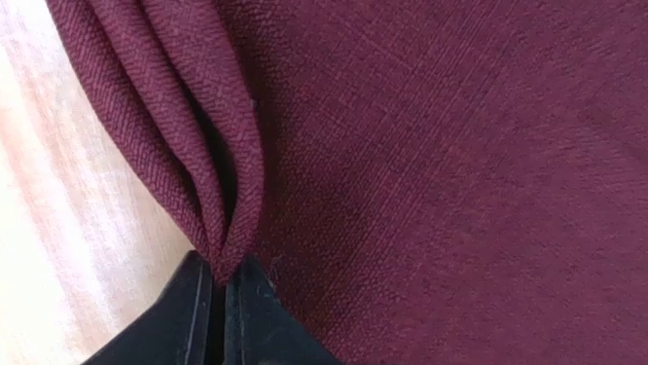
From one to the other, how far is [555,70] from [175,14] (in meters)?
0.09

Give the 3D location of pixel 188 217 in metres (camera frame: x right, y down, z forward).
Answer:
(-0.029, 0.007, 0.129)

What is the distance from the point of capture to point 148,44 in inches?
4.89

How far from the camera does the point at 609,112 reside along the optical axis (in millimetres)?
159

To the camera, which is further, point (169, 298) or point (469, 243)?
point (469, 243)

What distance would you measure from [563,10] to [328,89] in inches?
2.14

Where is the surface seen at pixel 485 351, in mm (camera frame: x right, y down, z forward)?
(41, 44, 172)

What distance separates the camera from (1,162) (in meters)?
0.14

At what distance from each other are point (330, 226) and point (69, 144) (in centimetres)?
6.6

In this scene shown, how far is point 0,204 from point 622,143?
0.15 meters

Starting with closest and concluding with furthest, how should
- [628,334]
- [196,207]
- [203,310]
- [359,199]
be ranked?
[203,310] → [196,207] → [359,199] → [628,334]

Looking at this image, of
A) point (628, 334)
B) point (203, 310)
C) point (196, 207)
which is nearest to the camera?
point (203, 310)

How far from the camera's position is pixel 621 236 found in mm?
168

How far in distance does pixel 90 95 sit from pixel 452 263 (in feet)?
0.32

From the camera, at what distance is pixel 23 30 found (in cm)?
13.6

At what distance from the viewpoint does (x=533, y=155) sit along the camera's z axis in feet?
0.52

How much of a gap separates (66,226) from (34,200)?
0.01 metres

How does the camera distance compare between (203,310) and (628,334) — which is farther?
(628,334)

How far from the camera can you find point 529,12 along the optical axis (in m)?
0.15

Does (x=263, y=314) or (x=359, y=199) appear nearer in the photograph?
(x=263, y=314)

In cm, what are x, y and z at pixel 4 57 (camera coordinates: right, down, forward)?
(-7.4, -2.9, 13.7)

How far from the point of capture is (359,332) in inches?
6.46

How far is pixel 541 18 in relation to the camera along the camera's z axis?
149 millimetres
